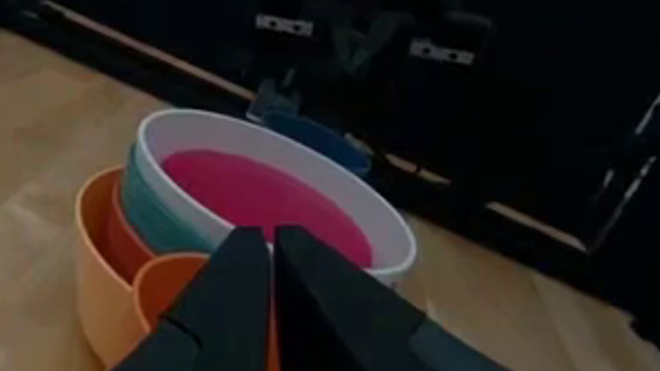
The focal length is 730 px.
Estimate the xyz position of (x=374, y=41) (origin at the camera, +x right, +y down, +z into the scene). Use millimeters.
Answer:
(31, -107, 544)

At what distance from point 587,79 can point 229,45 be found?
0.582 metres

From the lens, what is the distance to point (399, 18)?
0.558m

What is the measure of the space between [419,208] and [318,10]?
0.913 feet

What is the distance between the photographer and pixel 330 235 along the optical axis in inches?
16.05

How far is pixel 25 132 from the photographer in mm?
525

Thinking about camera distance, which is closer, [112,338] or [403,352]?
[403,352]

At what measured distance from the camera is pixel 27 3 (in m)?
0.748

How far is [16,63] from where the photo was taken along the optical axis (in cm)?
64.1

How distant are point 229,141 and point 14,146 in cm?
18.8

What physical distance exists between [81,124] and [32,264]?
224mm

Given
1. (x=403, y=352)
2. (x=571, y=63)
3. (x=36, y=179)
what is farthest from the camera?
(x=571, y=63)

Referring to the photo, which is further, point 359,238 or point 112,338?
point 359,238

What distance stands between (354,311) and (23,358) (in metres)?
0.292

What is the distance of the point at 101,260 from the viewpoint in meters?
0.302

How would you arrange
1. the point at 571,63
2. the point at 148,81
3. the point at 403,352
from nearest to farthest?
1. the point at 403,352
2. the point at 148,81
3. the point at 571,63

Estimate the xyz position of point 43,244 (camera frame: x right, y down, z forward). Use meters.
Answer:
(-0.170, 0.036, 0.411)

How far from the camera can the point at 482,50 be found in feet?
1.882

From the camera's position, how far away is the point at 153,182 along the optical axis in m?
0.315

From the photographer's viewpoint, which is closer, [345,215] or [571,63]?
[345,215]

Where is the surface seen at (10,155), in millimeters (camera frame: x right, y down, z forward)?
(-226, -20, 482)

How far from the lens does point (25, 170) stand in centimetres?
47.4

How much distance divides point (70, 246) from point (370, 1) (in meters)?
0.303
